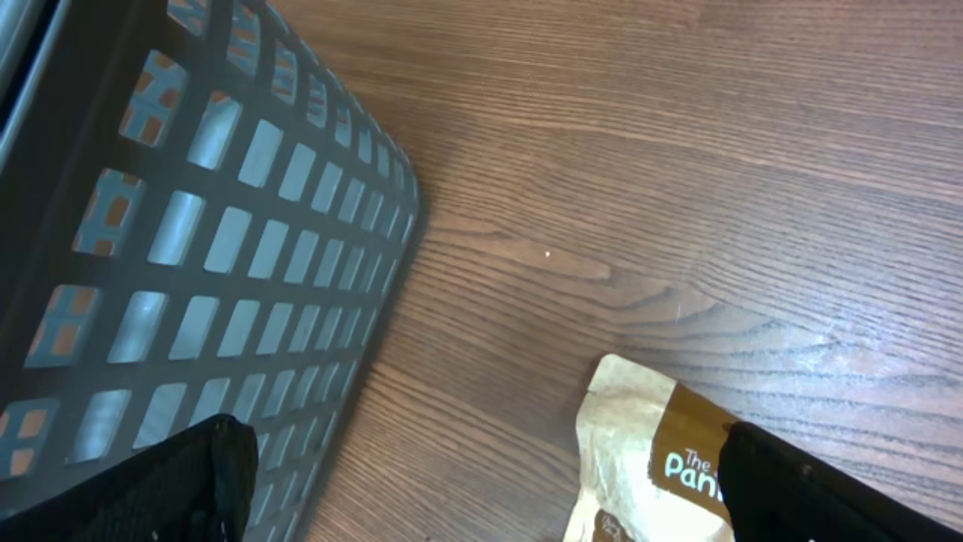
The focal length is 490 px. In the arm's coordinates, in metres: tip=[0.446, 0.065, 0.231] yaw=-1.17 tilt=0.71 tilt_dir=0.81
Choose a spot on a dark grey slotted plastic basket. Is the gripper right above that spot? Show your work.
Dark grey slotted plastic basket: pixel (215, 213)
Spot straight below the gripper: (592, 390)
Error right in the image ≈ -0.113 m
Error up in the image ≈ 0.069 m
Image right, in the arm's axes = (cos(yaw), sin(yaw)) = (cos(-1.17), sin(-1.17)) = (0.390, -0.921)
Image up, in the arm's axes = (-sin(yaw), cos(yaw)) = (0.921, 0.390)
Move = error right × image right + error up × image up = -0.113 × (0.390, -0.921) + 0.069 × (0.921, 0.390) = (0.019, 0.131) m
Target = tip + move = (0.446, 0.065) + (0.019, 0.131) = (0.465, 0.196) m
Length of the move = √(0.019² + 0.131²) = 0.132 m
Lined up (within 0.02 m)? 0.132 ≥ 0.02, so no
